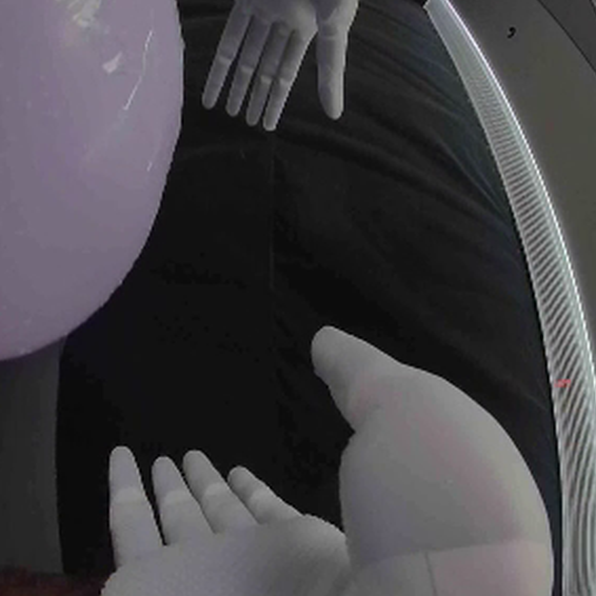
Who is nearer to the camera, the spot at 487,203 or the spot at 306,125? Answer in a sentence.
Pretty sure it's the spot at 306,125.
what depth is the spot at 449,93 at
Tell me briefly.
1.480 m, roughly.
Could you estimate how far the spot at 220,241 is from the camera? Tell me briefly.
0.713 m or so.
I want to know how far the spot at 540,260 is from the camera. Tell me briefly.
Approximately 1.109 m.
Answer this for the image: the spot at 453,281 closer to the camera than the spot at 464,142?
Yep.
